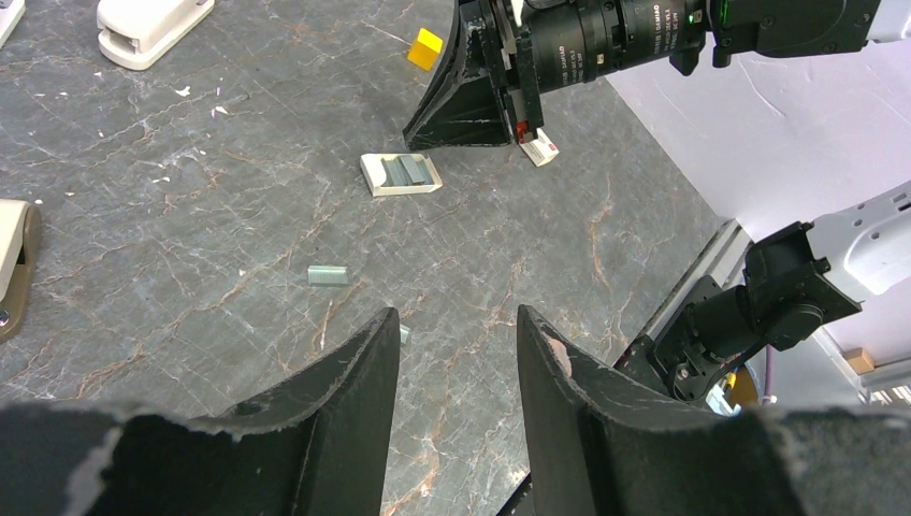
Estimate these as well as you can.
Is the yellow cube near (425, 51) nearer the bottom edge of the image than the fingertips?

no

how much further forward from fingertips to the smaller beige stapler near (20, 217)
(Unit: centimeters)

6.6 centimeters

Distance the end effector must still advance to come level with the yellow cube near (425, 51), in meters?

0.372 meters

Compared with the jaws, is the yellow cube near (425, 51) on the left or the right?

left

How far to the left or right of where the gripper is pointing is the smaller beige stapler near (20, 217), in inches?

7.7 inches to the left

